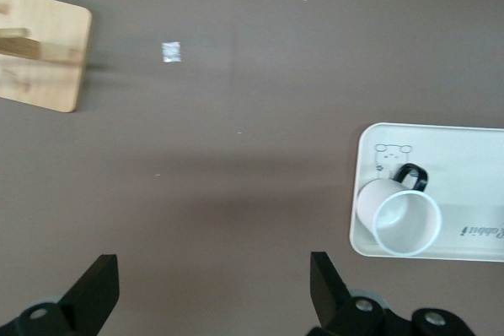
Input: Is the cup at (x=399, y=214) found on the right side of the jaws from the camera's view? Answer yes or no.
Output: yes
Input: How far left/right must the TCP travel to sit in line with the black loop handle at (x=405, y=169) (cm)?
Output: Maybe 26.7 cm right.
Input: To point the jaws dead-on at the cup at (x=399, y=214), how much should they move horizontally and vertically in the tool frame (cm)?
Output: You'd move 26.9 cm right and 9.1 cm down.
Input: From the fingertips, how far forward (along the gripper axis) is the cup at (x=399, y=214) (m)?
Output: That'd be 0.346 m.
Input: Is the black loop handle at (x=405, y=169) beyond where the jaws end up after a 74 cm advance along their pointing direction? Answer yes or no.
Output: no
